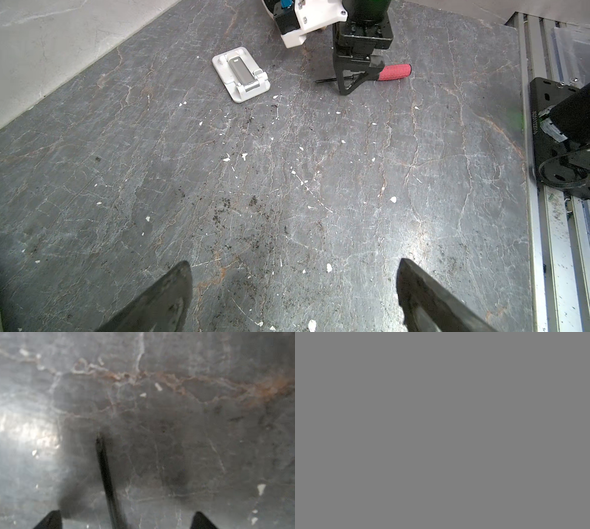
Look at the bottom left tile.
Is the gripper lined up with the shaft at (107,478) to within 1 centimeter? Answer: no
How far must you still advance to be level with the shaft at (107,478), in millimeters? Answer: Close to 6 millimeters.
